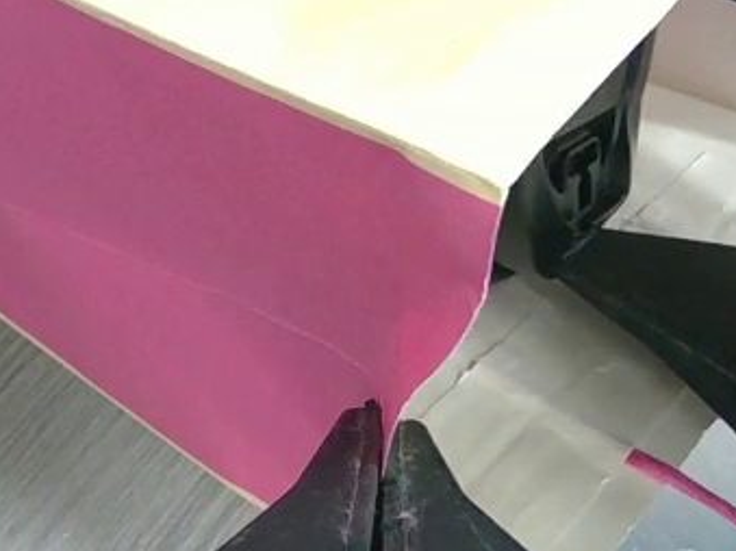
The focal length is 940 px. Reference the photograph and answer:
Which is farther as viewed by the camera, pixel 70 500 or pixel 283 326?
pixel 70 500

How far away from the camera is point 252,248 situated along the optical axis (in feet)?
0.425

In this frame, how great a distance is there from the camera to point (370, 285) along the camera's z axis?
0.390 ft

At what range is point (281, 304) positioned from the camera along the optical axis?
0.135m

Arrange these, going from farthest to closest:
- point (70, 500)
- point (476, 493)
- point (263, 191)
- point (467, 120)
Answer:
1. point (70, 500)
2. point (476, 493)
3. point (263, 191)
4. point (467, 120)

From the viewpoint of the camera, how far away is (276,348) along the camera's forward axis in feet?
0.471

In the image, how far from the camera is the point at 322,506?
0.327ft

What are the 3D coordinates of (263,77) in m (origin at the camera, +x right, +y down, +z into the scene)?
(-0.012, -0.022, 0.106)

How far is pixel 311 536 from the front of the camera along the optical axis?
9.1 centimetres

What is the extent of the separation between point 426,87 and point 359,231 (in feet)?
0.064

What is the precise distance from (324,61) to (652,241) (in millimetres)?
147

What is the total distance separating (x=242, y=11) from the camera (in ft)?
0.377

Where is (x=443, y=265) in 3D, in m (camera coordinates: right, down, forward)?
(0.009, -0.001, 0.108)

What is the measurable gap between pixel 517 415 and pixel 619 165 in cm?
6.8

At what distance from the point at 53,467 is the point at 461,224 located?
274mm

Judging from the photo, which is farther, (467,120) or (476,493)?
(476,493)

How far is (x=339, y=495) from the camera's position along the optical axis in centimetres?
10.3

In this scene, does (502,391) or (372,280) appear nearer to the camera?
(372,280)

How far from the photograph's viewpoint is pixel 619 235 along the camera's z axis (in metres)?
0.233

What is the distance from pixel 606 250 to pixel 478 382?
0.046 m

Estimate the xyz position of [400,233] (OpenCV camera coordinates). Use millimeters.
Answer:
(4, -5, 108)

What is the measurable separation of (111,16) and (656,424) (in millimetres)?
153

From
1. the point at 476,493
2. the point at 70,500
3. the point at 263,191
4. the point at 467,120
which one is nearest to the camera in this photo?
the point at 467,120
